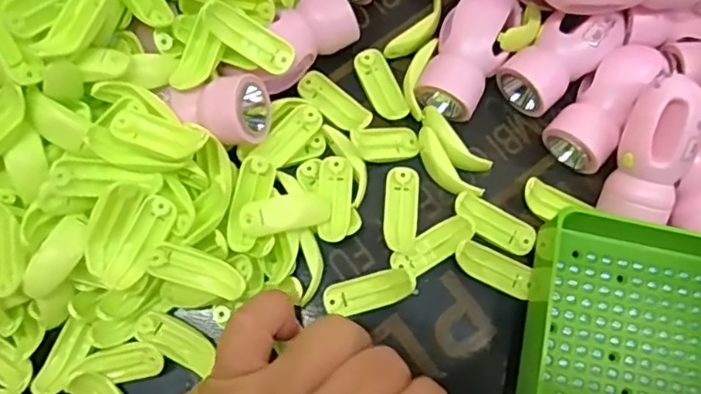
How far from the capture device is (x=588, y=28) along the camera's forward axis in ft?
0.91

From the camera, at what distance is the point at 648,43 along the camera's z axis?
291mm

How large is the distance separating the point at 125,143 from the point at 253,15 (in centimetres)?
8.4

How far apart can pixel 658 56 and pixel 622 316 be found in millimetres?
122

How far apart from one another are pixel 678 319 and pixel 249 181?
20.1 cm

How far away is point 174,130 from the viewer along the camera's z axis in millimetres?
249

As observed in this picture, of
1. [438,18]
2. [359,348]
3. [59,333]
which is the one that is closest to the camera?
[359,348]

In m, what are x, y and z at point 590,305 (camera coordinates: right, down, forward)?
(0.108, 0.049, 0.267)

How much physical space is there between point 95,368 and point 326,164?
0.14 metres

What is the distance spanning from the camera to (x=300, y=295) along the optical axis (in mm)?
264

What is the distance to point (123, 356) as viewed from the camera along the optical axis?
26.3cm

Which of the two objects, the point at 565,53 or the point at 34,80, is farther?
the point at 565,53

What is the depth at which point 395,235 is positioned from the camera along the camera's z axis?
279 millimetres

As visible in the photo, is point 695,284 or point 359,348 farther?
point 695,284

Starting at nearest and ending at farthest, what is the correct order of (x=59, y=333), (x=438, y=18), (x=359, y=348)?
(x=359, y=348), (x=59, y=333), (x=438, y=18)

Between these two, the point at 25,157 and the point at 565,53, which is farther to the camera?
the point at 565,53

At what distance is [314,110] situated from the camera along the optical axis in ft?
0.93

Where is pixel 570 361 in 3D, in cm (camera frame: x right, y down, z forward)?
(9.6, 7.2, 26.1)

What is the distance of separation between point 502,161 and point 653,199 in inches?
2.71

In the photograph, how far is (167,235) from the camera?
256mm

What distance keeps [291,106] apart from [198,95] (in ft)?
0.15

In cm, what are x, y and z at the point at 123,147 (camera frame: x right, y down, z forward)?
(-9.3, -2.0, 24.5)

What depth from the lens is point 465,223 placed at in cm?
27.4
